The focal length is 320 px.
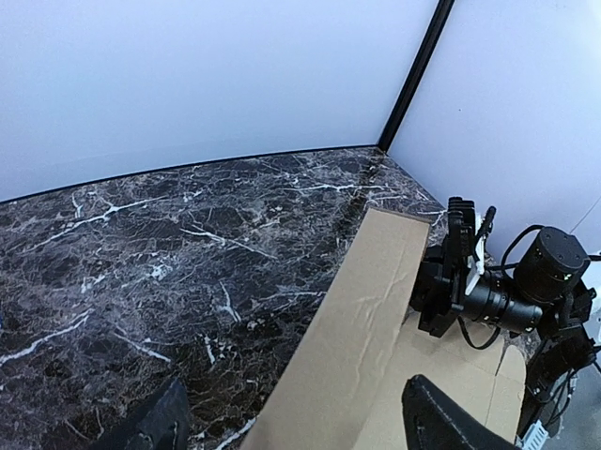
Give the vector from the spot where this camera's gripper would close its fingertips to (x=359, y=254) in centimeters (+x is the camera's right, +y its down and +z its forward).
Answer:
(5.2, -3.1, 16.6)

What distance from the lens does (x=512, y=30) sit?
0.560 meters

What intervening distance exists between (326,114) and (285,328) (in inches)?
22.12

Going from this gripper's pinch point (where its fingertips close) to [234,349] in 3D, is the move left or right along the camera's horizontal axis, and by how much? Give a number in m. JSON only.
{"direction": "left", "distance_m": 0.078}

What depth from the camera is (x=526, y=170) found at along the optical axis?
0.638 m

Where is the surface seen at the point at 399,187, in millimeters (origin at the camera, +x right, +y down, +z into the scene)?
(277, -99, 798)

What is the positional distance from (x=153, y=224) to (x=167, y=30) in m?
0.338

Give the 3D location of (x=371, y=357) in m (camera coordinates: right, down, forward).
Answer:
(0.050, 0.084, 0.189)

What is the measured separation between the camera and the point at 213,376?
14.26 inches

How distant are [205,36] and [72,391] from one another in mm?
589

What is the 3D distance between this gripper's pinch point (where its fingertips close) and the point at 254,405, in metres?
0.308

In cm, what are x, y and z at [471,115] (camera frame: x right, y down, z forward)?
(47.9, -29.5, 73.3)

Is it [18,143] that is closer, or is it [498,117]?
[18,143]

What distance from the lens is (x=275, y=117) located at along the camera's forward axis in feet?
2.345

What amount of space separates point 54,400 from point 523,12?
1141 millimetres

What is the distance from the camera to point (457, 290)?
0.918 feet

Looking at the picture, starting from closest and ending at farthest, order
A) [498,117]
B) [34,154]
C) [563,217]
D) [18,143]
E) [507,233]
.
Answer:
1. [18,143]
2. [34,154]
3. [563,217]
4. [498,117]
5. [507,233]

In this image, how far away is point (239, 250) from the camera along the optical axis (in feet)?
1.706

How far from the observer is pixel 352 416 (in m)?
0.163

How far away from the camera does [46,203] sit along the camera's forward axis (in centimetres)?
46.9

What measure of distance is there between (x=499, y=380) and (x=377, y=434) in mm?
212

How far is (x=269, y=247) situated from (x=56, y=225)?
1.228 feet

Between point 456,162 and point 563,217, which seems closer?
point 563,217

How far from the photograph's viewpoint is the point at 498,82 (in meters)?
0.642

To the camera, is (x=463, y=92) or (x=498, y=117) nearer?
(x=498, y=117)

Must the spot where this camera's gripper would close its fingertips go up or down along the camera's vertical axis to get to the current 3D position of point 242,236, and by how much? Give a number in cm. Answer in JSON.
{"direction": "up", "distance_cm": 3.6}

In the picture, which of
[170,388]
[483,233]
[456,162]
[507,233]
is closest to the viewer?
[170,388]
